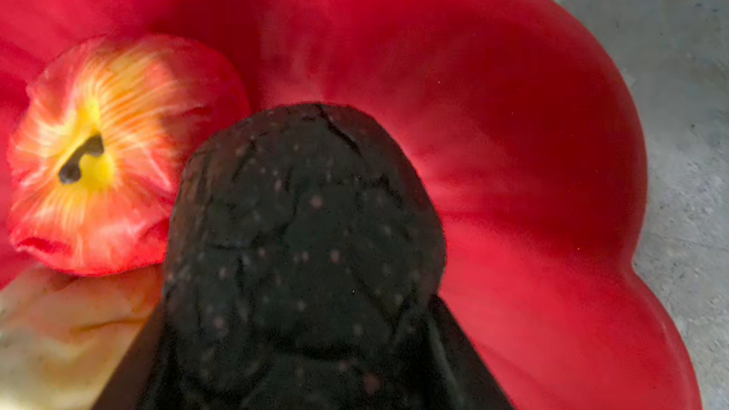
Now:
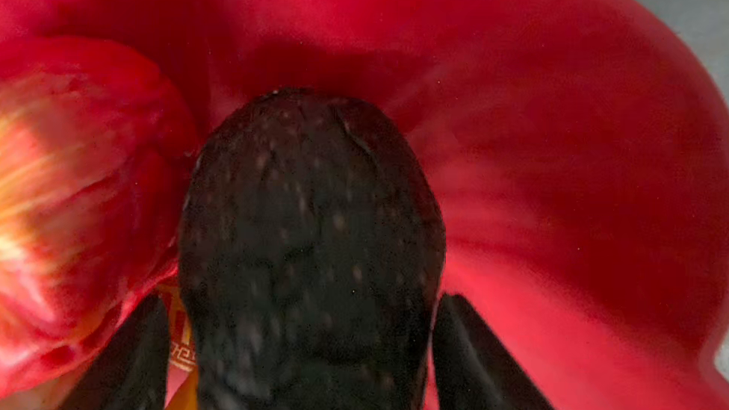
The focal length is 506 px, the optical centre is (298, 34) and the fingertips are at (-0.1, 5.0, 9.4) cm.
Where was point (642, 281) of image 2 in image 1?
[580, 213]
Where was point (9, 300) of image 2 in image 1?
[142, 179]
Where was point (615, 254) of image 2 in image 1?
[560, 196]
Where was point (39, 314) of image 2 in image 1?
[163, 187]
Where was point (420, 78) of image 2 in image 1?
[415, 71]
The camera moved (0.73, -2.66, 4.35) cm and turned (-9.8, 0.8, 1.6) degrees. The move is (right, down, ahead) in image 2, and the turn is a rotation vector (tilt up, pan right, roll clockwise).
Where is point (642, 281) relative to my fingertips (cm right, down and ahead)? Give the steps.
In image 1: (580, 213)
Lens distortion: small
With the camera's turn undone = (580, 213) rotated by (9.8, -0.8, -1.6) degrees = (563, 112)
Shift in y = 112 − 281 = -169 px
Pixels from centre = 112 − 34 = 78 px
Depth = (focal length × move down − pixels from centre × move ahead) / shift = (506 × (-2.66) − 78 × 4.35) / (-169) = (-1345.96 − 339.3) / (-169) = -1685.26 / (-169) = 10.0 cm
Right of the camera ≈ 6.8 cm
Down from the camera ≈ 4.6 cm
From the fingertips = (right, down, depth) − fingertips = (6.8, 4.6, 10.0) − (-0.1, 5.0, 9.4) = (6.9, -0.4, 0.6) cm
Between the fingers? no
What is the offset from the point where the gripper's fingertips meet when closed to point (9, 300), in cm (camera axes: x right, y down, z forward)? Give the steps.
In image 1: (142, 179)
Lens distortion: small
With the camera's turn undone = (142, 179) rotated by (9.8, -0.8, -1.6) degrees = (142, 94)
Shift in y = 94 − 300 = -206 px
Pixels from centre = 94 − 34 = 60 px
Depth = (focal length × move down − pixels from centre × move ahead) / shift = (506 × (-2.66) − 60 × 4.35) / (-206) = (-1345.96 − 261) / (-206) = -1606.96 / (-206) = 7.8 cm
Right of the camera ≈ -4.5 cm
Down from the camera ≈ 3.9 cm
From the fingertips = (right, down, depth) − fingertips = (-4.5, 3.9, 7.8) − (-0.1, 5.0, 9.4) = (-4.4, -1.1, -1.6) cm
Between the fingers? maybe
